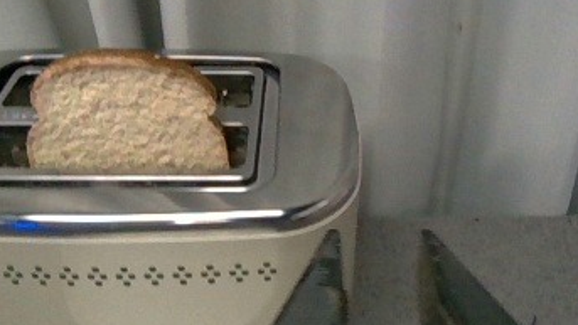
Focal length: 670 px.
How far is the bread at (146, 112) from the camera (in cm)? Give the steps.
True size: about 9.2 cm
Edges: (33, 109), (217, 114)
Apparent size = sqrt((217 - 33)^2 + (114 - 109)^2) = 184 px
Depth = focal length * true size / apparent size = 670 * 9.2 / 184 = 33.5 cm
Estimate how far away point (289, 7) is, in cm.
53.5
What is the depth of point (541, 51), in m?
0.498
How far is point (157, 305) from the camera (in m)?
0.330
